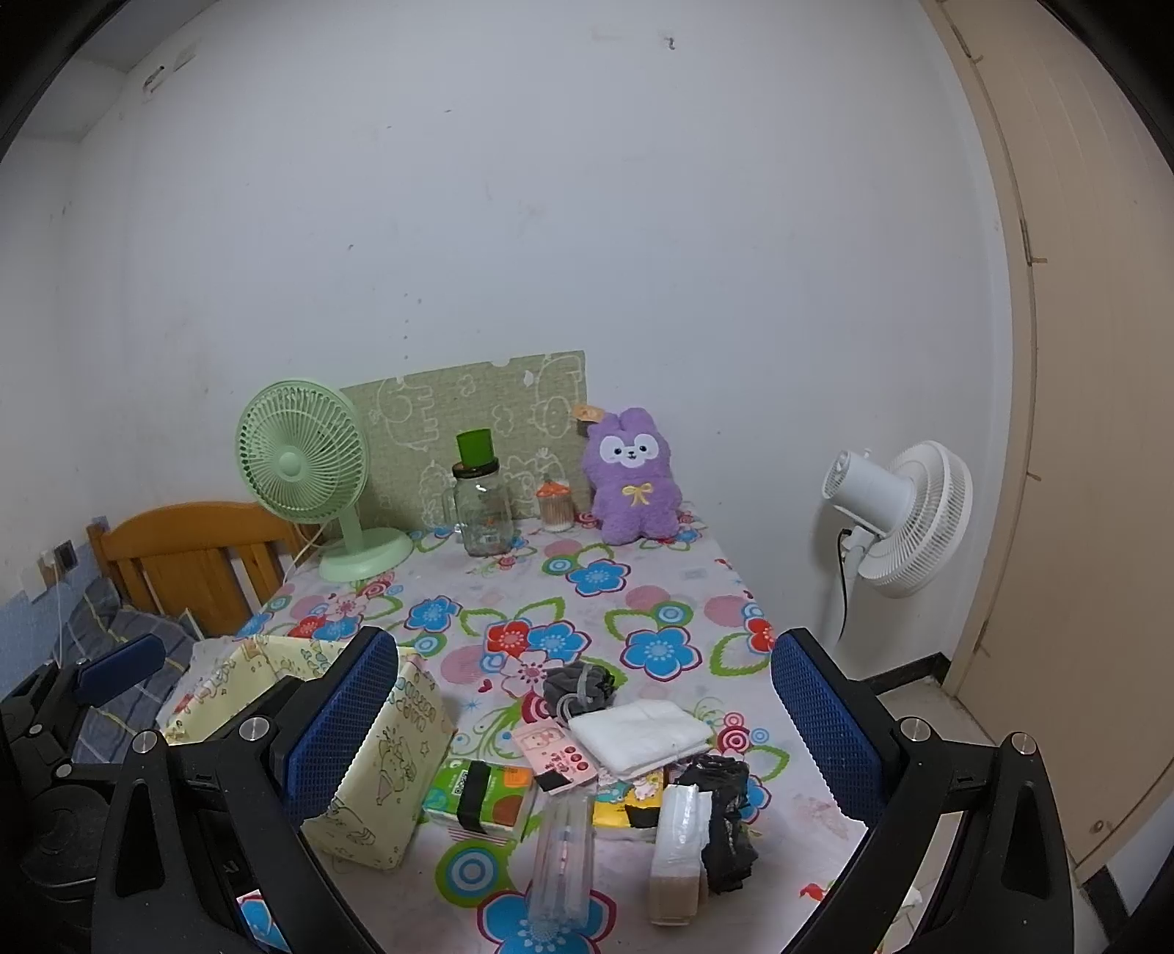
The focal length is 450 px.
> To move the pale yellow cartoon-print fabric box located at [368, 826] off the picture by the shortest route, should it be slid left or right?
left
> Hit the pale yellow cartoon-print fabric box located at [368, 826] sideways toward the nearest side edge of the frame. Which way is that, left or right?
left
